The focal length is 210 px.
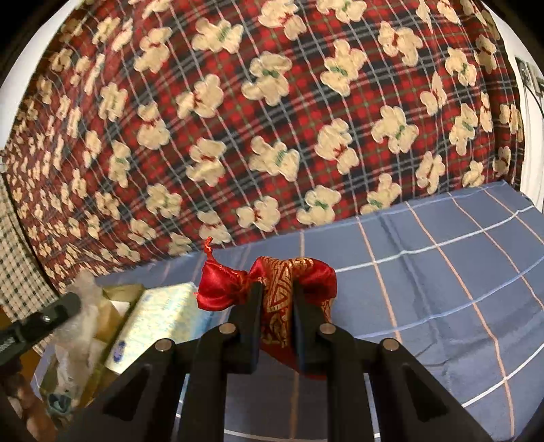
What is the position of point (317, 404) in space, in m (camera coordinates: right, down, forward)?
(0.033, 0.130, 0.118)

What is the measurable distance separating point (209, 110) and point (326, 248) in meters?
0.25

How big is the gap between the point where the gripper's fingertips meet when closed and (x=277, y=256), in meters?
0.17

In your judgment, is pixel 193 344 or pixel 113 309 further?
pixel 113 309

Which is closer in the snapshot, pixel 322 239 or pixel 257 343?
pixel 257 343

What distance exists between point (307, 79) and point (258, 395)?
35.5 cm

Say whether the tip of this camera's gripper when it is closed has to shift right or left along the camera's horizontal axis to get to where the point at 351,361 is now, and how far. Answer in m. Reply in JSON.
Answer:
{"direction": "right", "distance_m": 0.025}

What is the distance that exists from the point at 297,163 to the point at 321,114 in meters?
0.08

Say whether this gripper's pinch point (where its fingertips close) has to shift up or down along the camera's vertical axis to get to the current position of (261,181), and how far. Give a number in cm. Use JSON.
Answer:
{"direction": "up", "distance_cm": 11.6}

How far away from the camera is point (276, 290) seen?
0.11 m

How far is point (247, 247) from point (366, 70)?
333 millimetres

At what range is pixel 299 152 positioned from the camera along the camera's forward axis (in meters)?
0.28

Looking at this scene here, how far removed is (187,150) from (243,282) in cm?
23.7

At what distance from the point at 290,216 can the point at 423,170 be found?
0.775ft

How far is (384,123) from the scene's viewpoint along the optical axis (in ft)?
0.77

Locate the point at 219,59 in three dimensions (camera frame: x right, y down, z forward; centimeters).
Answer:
(-7.3, -23.2, 19.8)

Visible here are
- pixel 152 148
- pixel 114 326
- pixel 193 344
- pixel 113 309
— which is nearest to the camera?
pixel 193 344

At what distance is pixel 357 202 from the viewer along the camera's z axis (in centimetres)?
31.2

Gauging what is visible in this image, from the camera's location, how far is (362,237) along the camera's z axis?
0.887 ft

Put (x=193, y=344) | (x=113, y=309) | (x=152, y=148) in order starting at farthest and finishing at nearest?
(x=152, y=148)
(x=113, y=309)
(x=193, y=344)

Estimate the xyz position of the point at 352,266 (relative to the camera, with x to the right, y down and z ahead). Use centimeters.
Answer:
(9.3, 3.9, 23.4)

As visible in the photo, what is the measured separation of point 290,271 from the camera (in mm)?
118

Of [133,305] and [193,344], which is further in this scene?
[133,305]

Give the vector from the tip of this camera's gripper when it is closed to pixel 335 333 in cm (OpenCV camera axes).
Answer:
(2.3, 0.3, -5.5)

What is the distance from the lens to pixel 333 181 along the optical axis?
11.78 inches

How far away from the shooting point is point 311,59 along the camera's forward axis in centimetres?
20.0

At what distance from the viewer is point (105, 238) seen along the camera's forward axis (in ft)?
1.24
